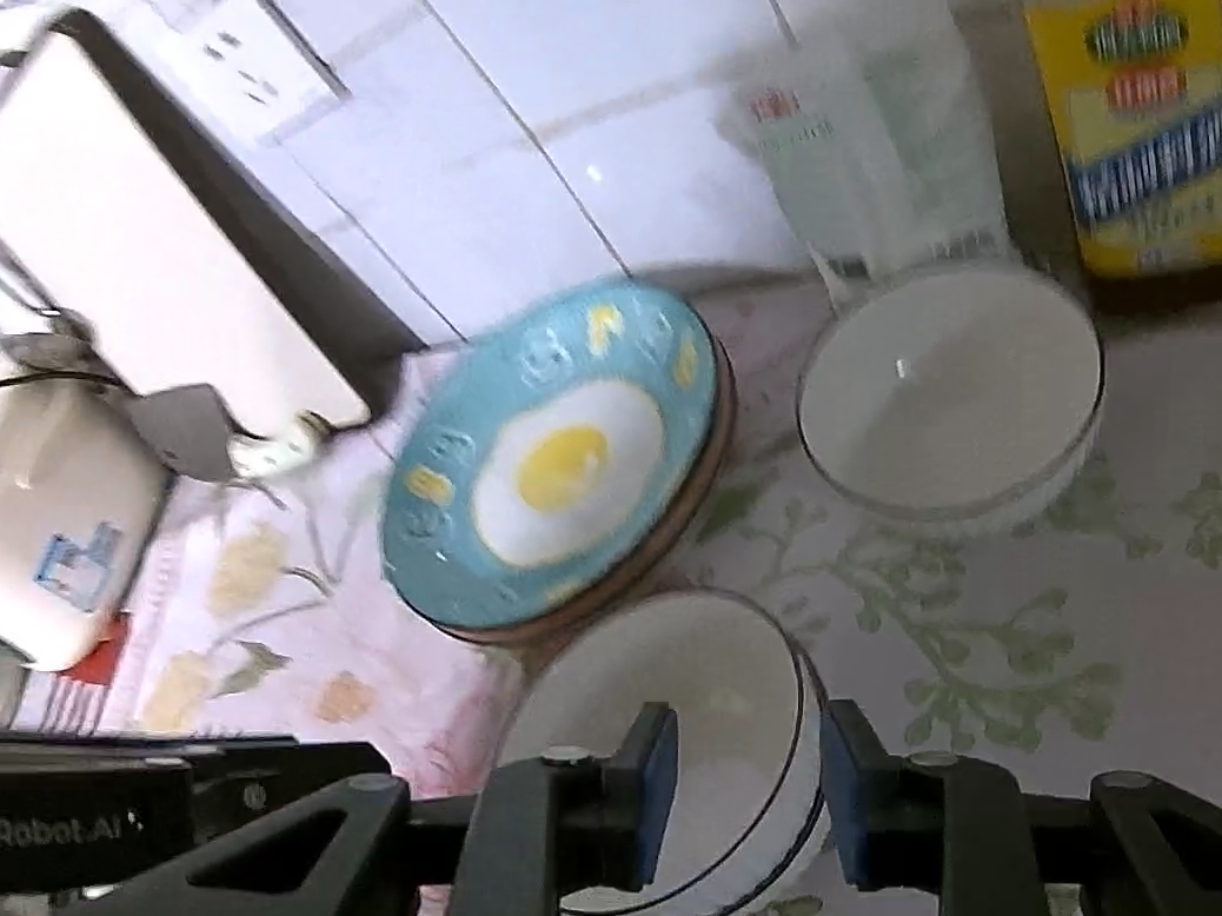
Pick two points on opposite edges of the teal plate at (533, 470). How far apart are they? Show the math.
True size ≈ 19.6 cm
Opposite edges: (419, 614), (673, 296)
Apparent size = √((673 - 419)² + (614 - 296)²) = 407 px
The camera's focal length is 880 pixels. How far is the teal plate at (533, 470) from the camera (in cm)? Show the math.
Depth = focal length × true size / apparent size = 880 × 19.6 / 407 = 42.4 cm
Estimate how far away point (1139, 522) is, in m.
0.312
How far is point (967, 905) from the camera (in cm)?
6.7
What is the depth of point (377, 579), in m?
0.486
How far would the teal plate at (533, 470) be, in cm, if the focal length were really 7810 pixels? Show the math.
Depth = focal length × true size / apparent size = 7810 × 19.6 / 407 = 376.1 cm
